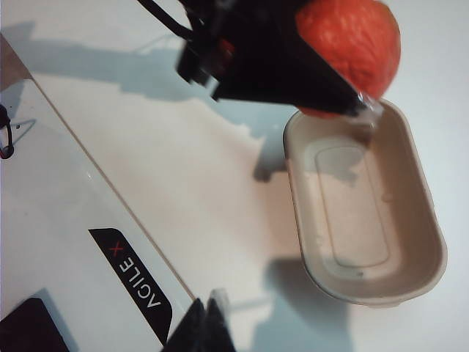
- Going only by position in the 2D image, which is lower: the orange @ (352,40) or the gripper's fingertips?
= the gripper's fingertips
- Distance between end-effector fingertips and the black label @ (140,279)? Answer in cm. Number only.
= 27.5
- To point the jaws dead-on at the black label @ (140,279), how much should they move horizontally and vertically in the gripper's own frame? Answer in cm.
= left: 9.6 and down: 19.0
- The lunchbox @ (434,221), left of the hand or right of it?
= right
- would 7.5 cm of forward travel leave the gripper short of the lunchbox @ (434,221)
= yes
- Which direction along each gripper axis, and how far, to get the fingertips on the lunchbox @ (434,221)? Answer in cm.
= right: 16.4, down: 9.2 and forward: 15.3
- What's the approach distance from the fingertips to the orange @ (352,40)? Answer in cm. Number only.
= 12.8
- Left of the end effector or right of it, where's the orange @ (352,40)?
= right
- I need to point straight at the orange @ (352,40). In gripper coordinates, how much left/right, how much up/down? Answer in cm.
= right: 6.7 and up: 4.9
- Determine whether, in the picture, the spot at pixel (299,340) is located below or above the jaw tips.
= below
